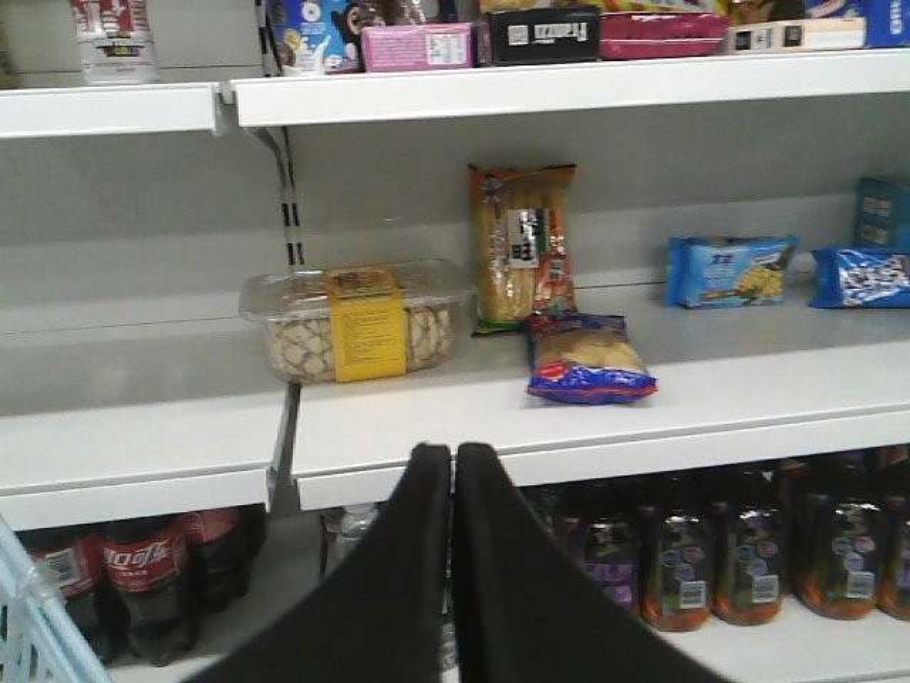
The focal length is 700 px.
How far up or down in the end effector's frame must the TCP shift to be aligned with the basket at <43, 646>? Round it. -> 20 cm down.
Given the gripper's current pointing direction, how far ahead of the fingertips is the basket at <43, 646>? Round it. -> Approximately 16 cm.
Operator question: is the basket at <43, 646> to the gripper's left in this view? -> Yes.
